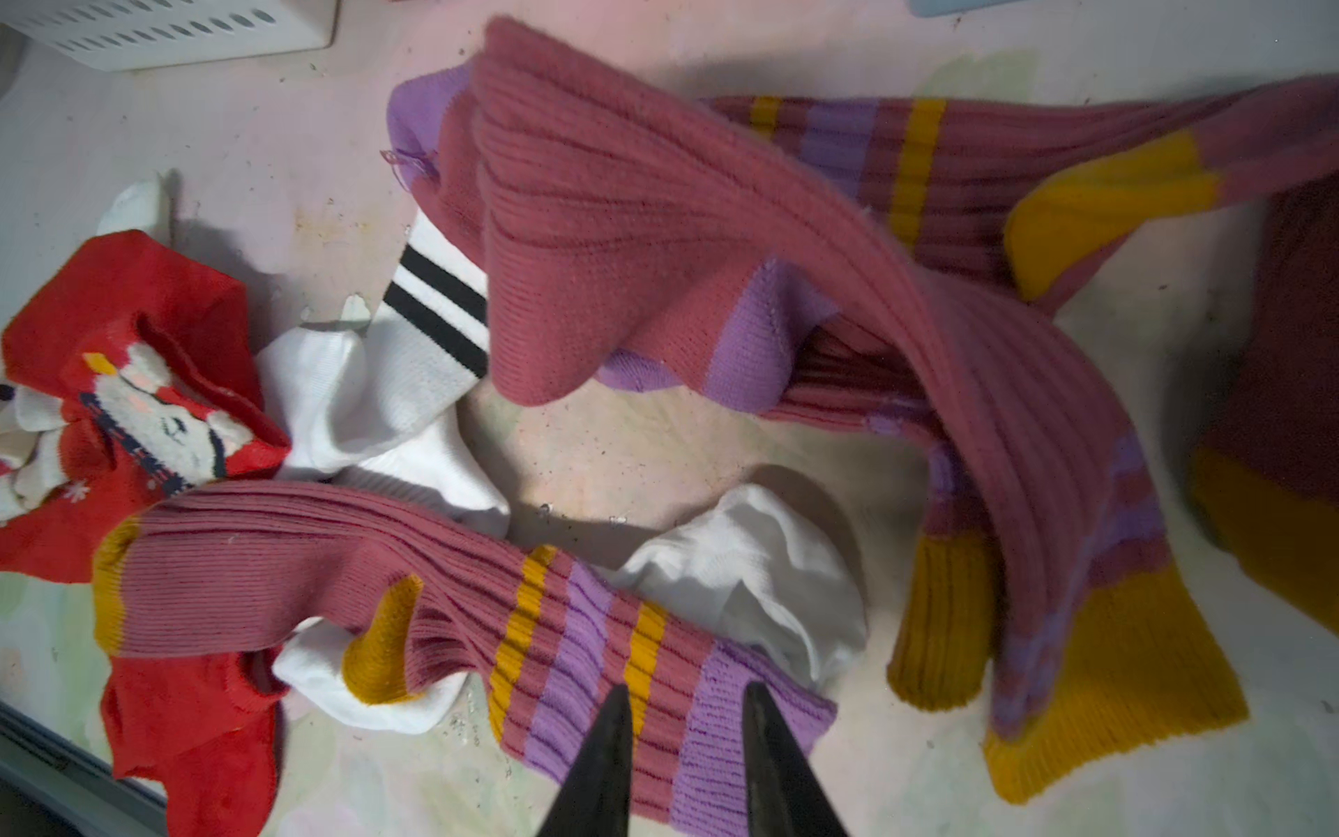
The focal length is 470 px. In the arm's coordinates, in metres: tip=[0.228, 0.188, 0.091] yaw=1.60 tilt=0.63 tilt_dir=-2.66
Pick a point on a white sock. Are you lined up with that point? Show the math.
White sock: pixel (746, 570)
Spot straight below the gripper: (737, 614)
Offset right in the picture ≈ 0.003 m
Offset up in the picture ≈ 0.013 m
Picture right, in the arm's axes = (cos(yaw), sin(yaw)) = (cos(1.60), sin(1.60)) = (-0.029, 1.000)
Picture up, in the arm's axes = (-sin(yaw), cos(yaw)) = (-1.000, -0.029)
Move = offset right · picture right + offset up · picture up = 0.003 · (-0.029, 1.000) + 0.013 · (-1.000, -0.029) = (-0.013, 0.003) m
New position = tip + move = (0.228, 0.188) + (-0.013, 0.003) = (0.215, 0.191) m
Distance to move = √((-0.013)² + 0.003²) = 0.013 m
Lined up (within 0.02 m)? 0.013 < 0.02, so yes
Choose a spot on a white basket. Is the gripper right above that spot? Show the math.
White basket: pixel (234, 36)
Spot straight below the gripper: (737, 614)
Offset right in the picture ≈ -0.252 m
Offset up in the picture ≈ 0.250 m
Picture right, in the arm's axes = (cos(yaw), sin(yaw)) = (cos(1.60), sin(1.60)) = (-0.029, 1.000)
Picture up, in the arm's axes = (-sin(yaw), cos(yaw)) = (-1.000, -0.029)
Move = offset right · picture right + offset up · picture up = -0.252 · (-0.029, 1.000) + 0.250 · (-1.000, -0.029) = (-0.243, -0.259) m
New position = tip + move = (0.228, 0.188) + (-0.243, -0.259) = (-0.015, -0.071) m
Distance to move = √((-0.243)² + (-0.259)²) = 0.355 m
Lined up (within 0.02 m)? 0.355 ≥ 0.02, so no
